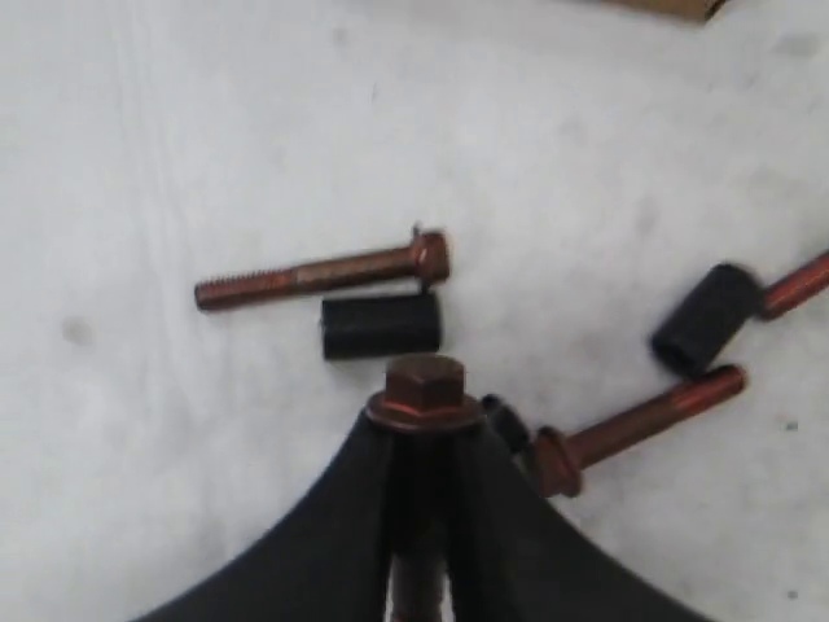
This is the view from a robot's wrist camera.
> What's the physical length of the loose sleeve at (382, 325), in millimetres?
close to 30 millimetres
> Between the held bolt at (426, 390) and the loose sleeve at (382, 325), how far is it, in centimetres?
It comes to 5.8 centimetres.
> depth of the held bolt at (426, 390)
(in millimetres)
It's 104 millimetres away.
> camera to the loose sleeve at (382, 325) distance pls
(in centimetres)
Approximately 16.1 centimetres.
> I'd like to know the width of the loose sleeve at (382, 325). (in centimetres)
It's about 1.5 centimetres across.
